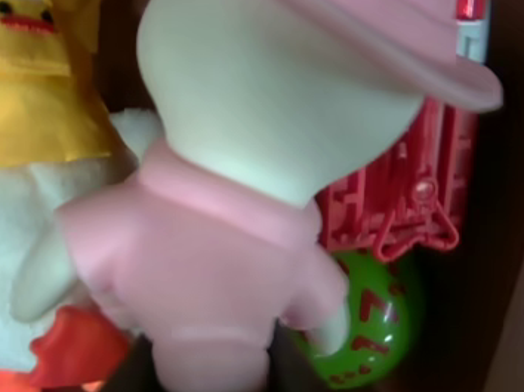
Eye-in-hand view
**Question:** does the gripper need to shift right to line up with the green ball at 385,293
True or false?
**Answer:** true

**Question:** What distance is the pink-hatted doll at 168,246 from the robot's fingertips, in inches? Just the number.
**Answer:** 0.9

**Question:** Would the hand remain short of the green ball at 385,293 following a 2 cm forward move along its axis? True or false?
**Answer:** true

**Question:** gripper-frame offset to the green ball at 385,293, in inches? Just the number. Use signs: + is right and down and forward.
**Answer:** (2.0, 1.0, 1.7)

